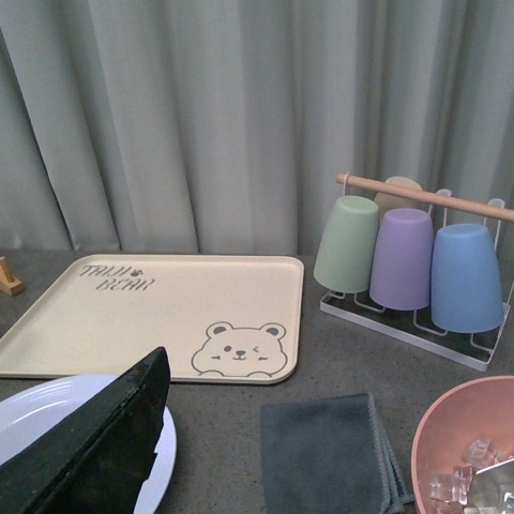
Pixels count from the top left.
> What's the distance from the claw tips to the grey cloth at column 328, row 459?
The fingertips are 33.2cm from the grey cloth at column 328, row 459.
